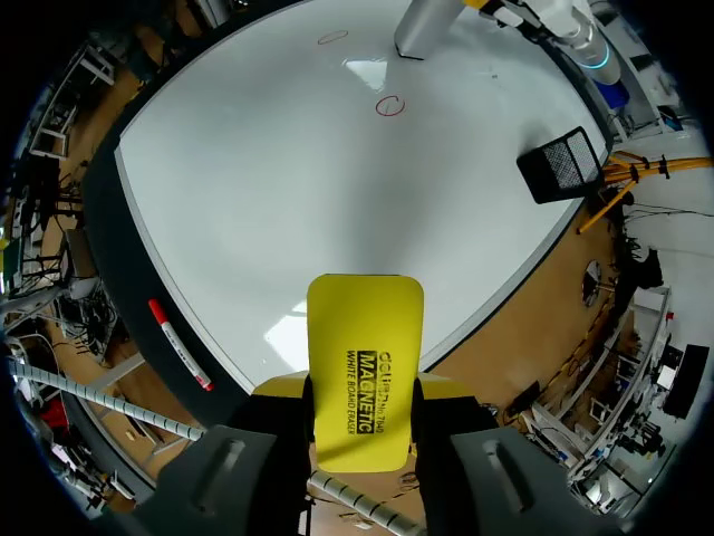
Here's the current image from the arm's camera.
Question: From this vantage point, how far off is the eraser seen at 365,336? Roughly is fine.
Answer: About 9 cm.

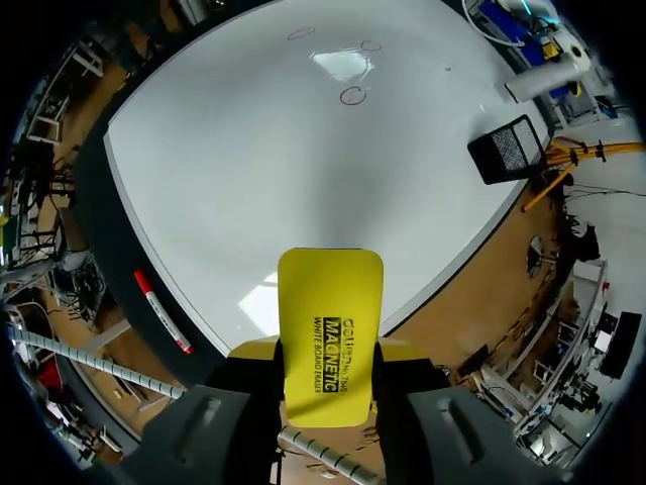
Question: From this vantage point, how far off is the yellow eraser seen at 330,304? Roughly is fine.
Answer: About 9 cm.

